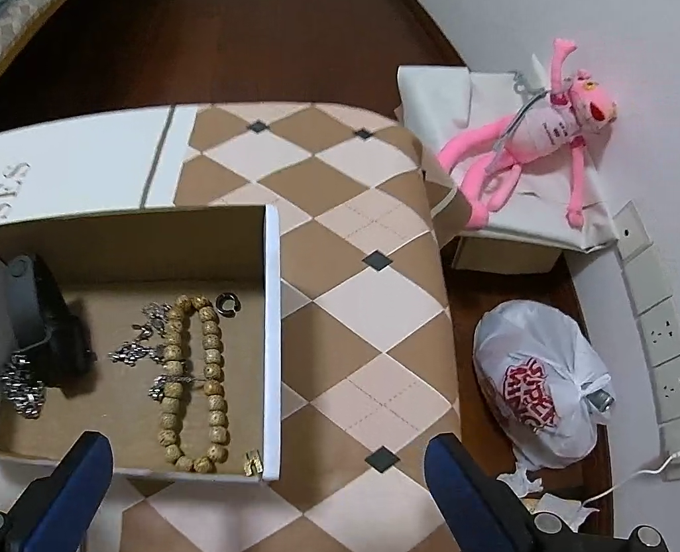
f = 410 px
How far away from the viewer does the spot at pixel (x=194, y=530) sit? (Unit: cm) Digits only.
16.8
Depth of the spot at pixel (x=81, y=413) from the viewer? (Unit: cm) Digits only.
18.5
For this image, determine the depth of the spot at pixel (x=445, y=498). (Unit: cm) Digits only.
9.2
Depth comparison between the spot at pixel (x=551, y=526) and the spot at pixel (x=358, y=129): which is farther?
spot at pixel (x=358, y=129)
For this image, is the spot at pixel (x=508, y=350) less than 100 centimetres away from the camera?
Yes
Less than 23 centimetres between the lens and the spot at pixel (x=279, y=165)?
No
